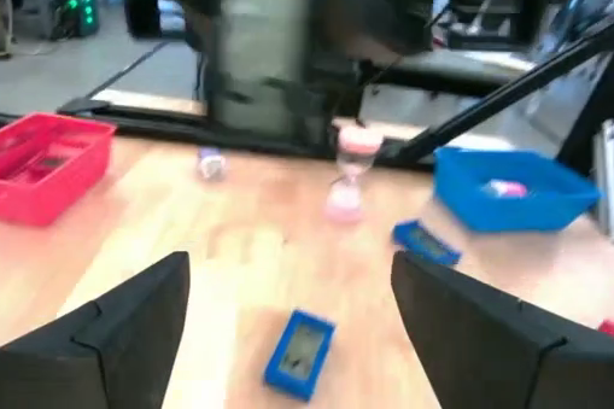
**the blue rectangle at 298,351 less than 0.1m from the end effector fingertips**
Nope

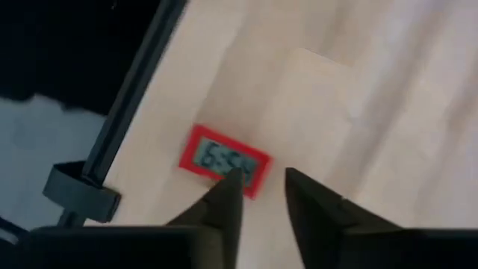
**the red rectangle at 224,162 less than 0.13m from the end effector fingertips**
Yep

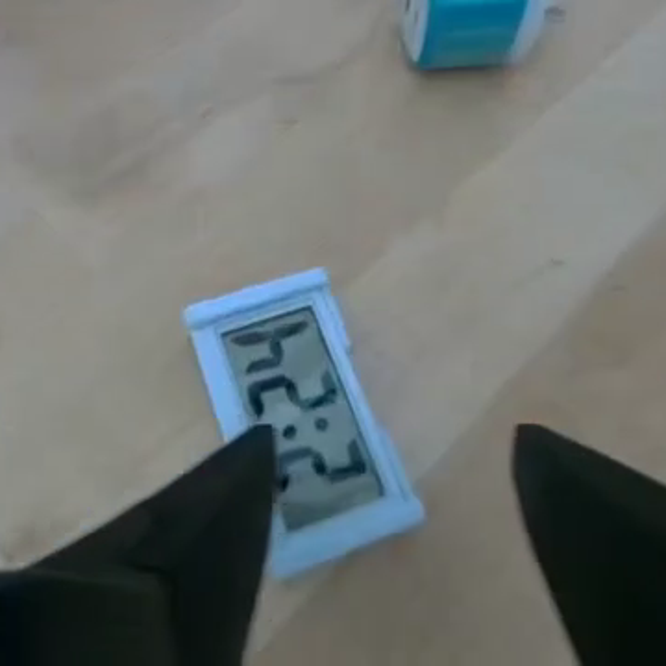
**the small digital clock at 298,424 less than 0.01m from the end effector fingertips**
Nope

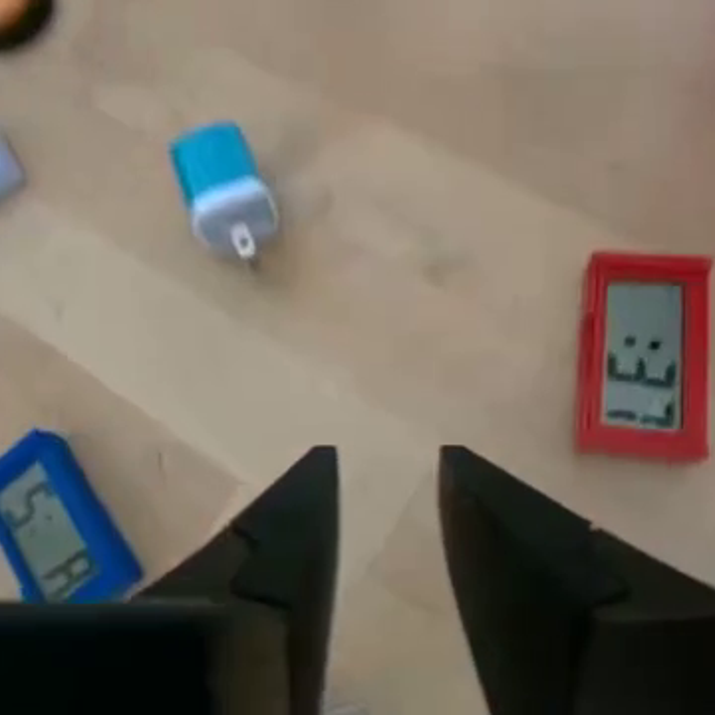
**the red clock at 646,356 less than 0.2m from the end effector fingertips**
Yep

